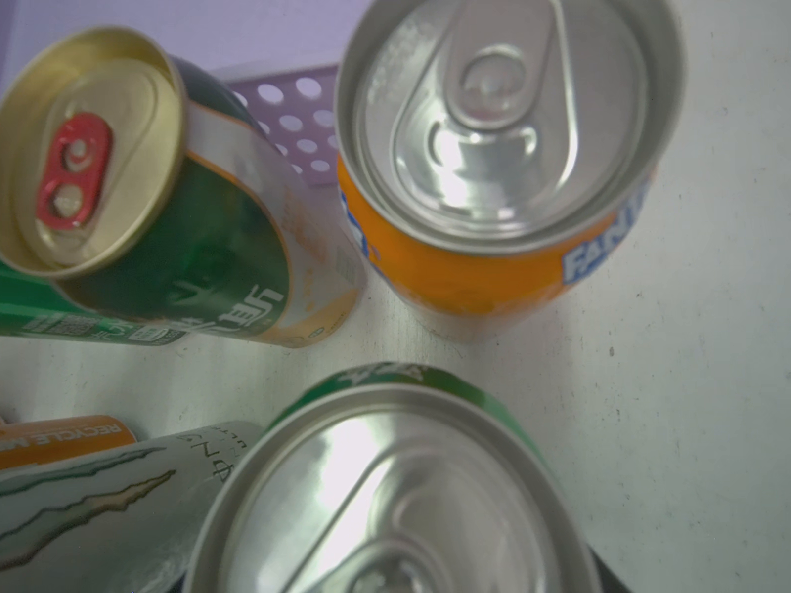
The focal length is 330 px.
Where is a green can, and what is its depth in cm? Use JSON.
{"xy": [140, 198], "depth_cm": 6.6}
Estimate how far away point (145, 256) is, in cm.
6.8
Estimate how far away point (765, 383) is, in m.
0.137
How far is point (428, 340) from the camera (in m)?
0.165
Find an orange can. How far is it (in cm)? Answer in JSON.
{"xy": [9, 445], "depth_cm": 12.6}
